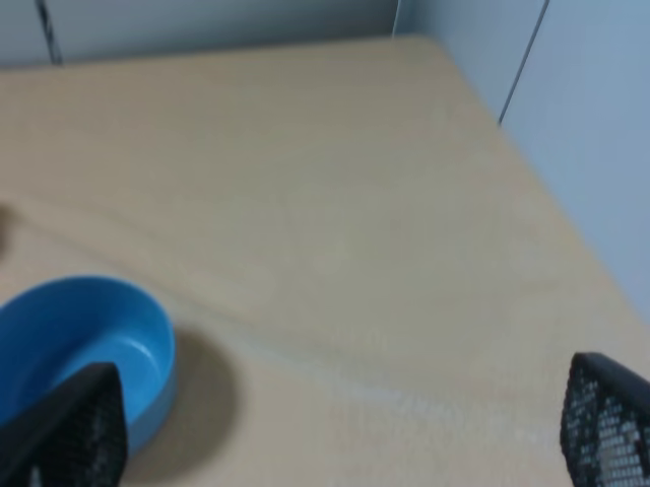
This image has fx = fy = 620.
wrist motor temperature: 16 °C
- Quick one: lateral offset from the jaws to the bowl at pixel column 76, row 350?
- Best guess: 0.159 m left.
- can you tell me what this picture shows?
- a blue bowl sits on a light wood-coloured surface with pale grey panels behind it, and dark gripper fingers show at the bottom left and right edges.
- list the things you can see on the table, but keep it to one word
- bowl
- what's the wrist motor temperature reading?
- the wrist motor is at 16 °c.
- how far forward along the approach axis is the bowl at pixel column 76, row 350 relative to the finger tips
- Close to 0.257 m.
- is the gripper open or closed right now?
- it's open
